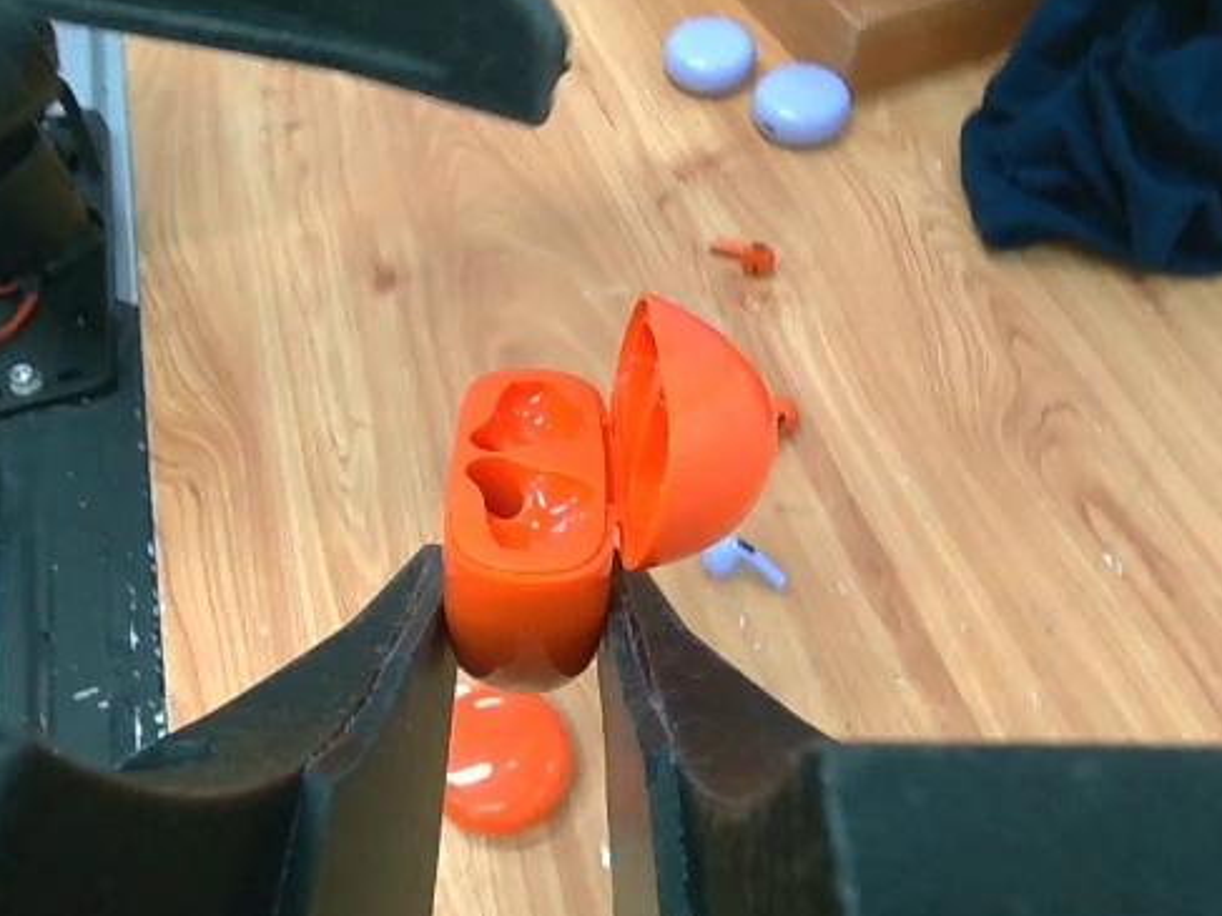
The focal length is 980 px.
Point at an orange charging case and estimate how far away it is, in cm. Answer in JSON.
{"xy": [570, 478], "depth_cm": 12.1}
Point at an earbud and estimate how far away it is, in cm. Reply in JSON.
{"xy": [771, 570], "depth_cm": 36.4}
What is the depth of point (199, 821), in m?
0.044
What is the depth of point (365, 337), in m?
0.444
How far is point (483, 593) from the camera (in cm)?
11.0
